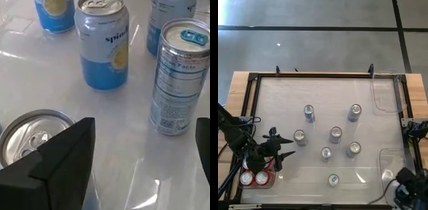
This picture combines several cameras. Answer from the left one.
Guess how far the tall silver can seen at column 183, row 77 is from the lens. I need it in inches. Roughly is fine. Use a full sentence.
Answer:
The distance from the camera to the tall silver can seen at column 183, row 77 is 10 inches.
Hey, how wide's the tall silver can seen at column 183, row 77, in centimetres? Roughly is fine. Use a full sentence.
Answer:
The tall silver can seen at column 183, row 77 measures 5 centimetres across.
